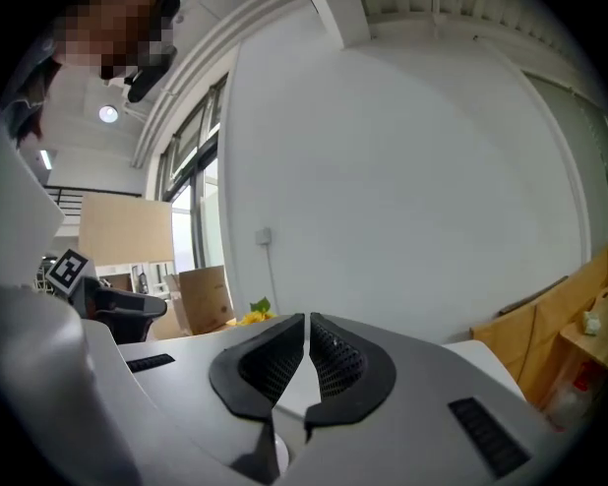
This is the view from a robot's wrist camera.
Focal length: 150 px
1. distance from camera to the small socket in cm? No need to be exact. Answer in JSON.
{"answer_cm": 77}
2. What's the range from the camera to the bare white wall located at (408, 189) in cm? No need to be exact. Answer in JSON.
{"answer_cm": 47}
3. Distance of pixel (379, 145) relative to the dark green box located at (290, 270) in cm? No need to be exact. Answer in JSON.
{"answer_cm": null}
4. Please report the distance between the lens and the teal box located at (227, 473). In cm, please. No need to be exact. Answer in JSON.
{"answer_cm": null}
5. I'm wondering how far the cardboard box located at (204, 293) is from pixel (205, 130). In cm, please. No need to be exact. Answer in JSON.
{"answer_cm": 247}
